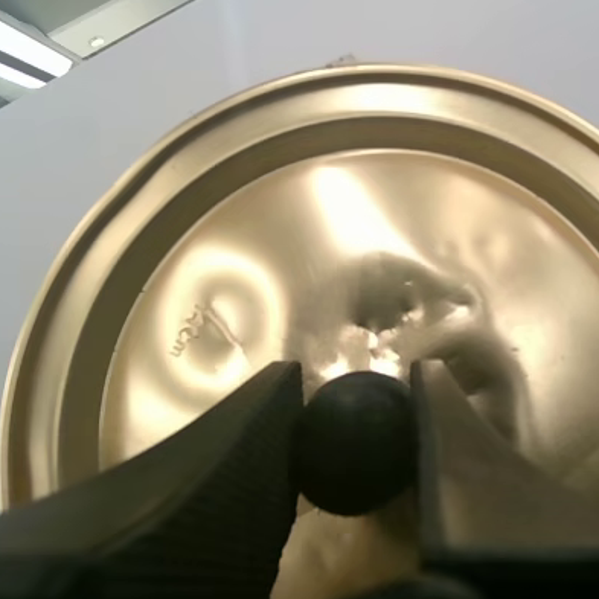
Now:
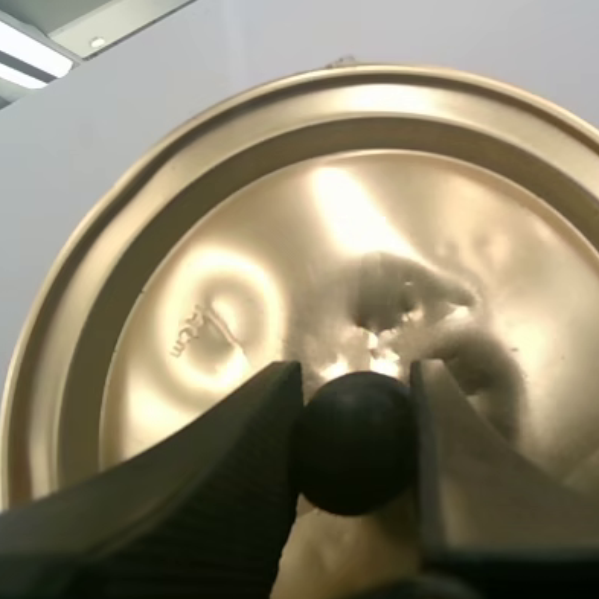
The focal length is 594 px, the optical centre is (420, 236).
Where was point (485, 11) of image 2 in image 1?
[485, 9]
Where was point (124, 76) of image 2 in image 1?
[123, 75]
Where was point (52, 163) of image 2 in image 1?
[51, 163]
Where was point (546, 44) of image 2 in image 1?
[546, 43]
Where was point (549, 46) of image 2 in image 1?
[549, 45]
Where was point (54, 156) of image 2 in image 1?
[52, 155]
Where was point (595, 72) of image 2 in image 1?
[595, 70]
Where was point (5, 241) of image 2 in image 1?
[4, 241]
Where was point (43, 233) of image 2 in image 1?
[42, 233]
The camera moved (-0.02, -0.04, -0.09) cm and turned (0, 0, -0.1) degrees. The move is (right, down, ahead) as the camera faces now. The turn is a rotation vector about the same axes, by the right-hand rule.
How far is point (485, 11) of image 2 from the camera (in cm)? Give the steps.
Same point in image 1: (485, 9)
Lens distortion: small
With the camera's turn undone = (485, 9) rotated by (0, 0, 0.1) degrees = (485, 9)
Shift in y = 9 - 11 = -2 px, too small to triangulate
Estimated depth ≈ 35.2 cm
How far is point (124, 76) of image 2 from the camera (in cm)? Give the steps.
Same point in image 1: (123, 75)
Lens distortion: small
With the camera's turn undone = (123, 75) rotated by (0, 0, 0.1) degrees = (123, 74)
Shift in y = 74 - 76 = -2 px, too small to triangulate
Estimated depth ≈ 34.1 cm
